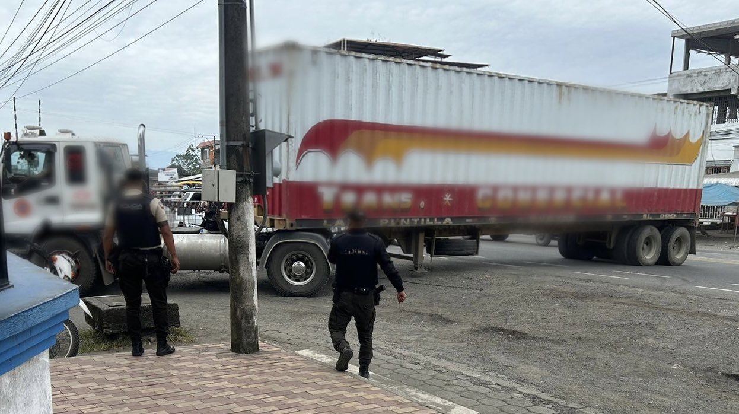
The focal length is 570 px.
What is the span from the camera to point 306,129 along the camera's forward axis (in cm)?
959

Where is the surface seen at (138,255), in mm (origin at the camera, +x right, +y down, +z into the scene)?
(-2154, 456, 5340)

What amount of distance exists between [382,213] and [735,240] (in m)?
20.2

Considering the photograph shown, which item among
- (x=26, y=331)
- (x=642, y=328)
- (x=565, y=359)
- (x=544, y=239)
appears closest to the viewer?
(x=26, y=331)

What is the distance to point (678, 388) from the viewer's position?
5504 millimetres

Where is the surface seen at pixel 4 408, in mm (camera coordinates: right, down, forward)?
(-1315, 725, 2062)

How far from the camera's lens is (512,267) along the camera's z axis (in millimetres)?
13734

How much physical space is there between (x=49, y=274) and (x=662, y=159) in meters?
14.8

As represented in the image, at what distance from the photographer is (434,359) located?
6191 millimetres

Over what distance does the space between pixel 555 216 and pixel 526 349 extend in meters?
6.56

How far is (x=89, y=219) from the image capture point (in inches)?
347

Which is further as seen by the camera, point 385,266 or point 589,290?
point 589,290

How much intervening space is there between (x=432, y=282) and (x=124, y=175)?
709 cm

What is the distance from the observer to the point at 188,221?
39.4 feet

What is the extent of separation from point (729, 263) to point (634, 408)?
13323mm

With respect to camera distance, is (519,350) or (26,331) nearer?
(26,331)

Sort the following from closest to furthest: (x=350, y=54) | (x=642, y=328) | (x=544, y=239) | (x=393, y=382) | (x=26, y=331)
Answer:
(x=26, y=331)
(x=393, y=382)
(x=642, y=328)
(x=350, y=54)
(x=544, y=239)

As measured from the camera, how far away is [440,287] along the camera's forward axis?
10852 mm

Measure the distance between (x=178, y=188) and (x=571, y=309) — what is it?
16.0m

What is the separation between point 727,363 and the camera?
247 inches

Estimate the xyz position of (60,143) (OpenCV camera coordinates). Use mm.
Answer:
(-4621, -944, 8555)

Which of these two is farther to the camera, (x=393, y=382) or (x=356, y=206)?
(x=356, y=206)

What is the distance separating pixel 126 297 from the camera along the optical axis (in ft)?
18.1
